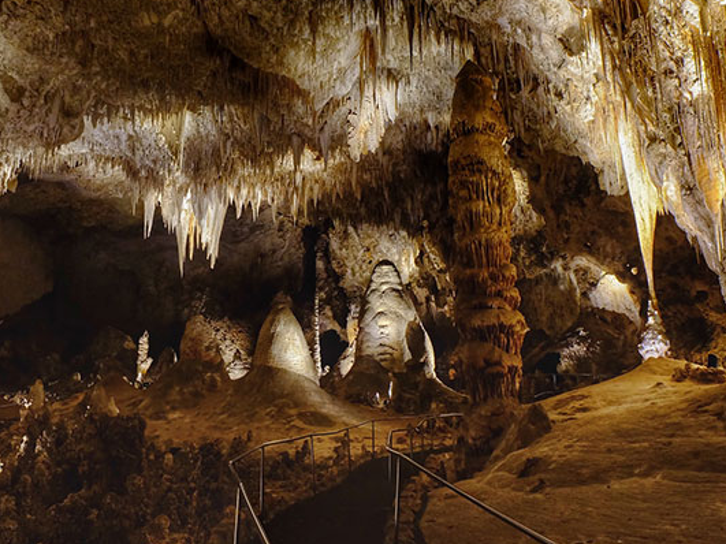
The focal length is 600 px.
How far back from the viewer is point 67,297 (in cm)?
2064

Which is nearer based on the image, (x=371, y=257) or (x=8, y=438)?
(x=8, y=438)

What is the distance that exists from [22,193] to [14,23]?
34.6 ft

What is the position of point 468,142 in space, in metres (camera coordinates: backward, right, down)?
(-8.93, 1.56, -1.94)

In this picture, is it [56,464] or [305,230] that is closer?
[56,464]

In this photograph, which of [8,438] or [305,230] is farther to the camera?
[305,230]

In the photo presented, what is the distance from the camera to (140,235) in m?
19.7

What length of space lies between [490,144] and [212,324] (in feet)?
43.6

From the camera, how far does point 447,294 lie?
58.1 ft

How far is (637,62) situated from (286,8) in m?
4.37

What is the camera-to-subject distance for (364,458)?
30.8 feet

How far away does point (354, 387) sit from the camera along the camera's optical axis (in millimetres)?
15091

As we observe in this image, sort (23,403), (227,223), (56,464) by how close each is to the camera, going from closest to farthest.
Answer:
(56,464), (23,403), (227,223)

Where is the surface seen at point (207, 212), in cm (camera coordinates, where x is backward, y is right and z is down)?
(-1304, -349, -133)

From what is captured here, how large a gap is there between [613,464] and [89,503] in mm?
7495

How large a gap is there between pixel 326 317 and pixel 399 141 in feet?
23.7

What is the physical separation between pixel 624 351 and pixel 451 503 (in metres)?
13.6

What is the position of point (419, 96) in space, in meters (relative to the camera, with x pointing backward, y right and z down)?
(-11.29, 1.06, -3.35)

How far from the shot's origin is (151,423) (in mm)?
13043

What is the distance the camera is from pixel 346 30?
830 centimetres

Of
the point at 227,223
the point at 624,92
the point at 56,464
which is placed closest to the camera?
the point at 624,92

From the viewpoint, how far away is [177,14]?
7.92 metres

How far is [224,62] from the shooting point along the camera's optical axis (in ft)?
29.9
